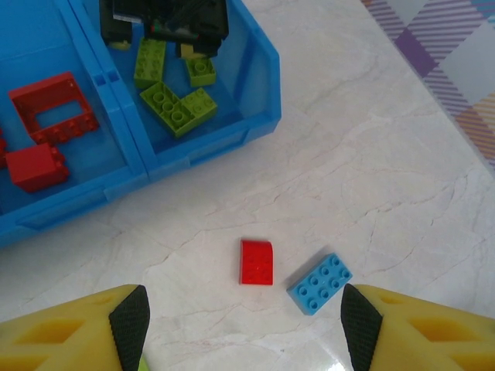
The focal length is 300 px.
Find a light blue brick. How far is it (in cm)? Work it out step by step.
Pixel: (319, 284)
Endpoints: (297, 305), (344, 263)
Size in the image = sqrt((344 - 297)^2 + (305 - 263)^2) = 63 px
Actual size: about 6.6 cm
Depth = focal length * actual size / size in the image = 300 * 6.6 / 63 = 31.4 cm
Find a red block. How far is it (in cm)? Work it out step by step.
Pixel: (35, 165)
Endpoints: (32, 147), (43, 189)
Size in the image = sqrt((43 - 32)^2 + (189 - 147)^2) = 43 px
Actual size: about 4.2 cm
Depth = focal length * actual size / size in the image = 300 * 4.2 / 43 = 29.3 cm
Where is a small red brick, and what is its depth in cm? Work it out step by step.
Pixel: (257, 262)
Endpoints: (256, 239), (256, 284)
Size in the image = 284 - 239 = 45 px
Actual size: about 4.6 cm
Depth = focal length * actual size / size in the image = 300 * 4.6 / 45 = 30.7 cm
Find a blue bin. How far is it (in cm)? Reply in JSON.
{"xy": [259, 93], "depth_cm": 32.3}
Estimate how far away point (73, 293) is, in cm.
28.7
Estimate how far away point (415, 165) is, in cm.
40.8
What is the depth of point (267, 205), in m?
0.351
